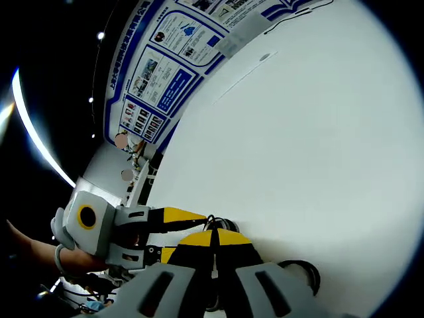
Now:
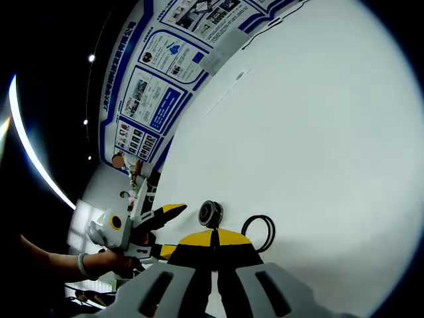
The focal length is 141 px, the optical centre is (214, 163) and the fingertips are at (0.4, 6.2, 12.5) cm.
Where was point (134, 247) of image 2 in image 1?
[118, 250]
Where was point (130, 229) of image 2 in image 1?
[110, 226]
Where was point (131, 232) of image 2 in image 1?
[112, 229]
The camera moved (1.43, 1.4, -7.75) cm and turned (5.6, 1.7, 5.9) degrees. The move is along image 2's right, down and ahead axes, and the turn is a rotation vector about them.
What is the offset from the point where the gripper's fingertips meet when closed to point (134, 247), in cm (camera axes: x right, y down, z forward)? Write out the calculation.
Same point in image 1: (118, 250)
Lens distortion: too large to triangulate
Depth: about 19.1 cm
Right of the camera: about -14.4 cm
Down from the camera: about 15.1 cm
Offset = (right, down, depth) - fingertips = (-14.4, 15.1, 19.1) - (0.4, 6.2, 12.5) = (-14.8, 8.9, 6.6) cm
Would closing now pinch that exact spot? no
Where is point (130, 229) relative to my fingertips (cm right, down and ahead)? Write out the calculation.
Same point in image 1: (110, 226)
Lens distortion: too large to triangulate
Depth: about 22.0 cm
Right of the camera: about -16.7 cm
Down from the camera: about 13.1 cm
Offset = (right, down, depth) - fingertips = (-16.7, 13.1, 22.0) - (0.4, 6.2, 12.5) = (-17.1, 6.9, 9.5) cm
Would closing now pinch that exact spot? no
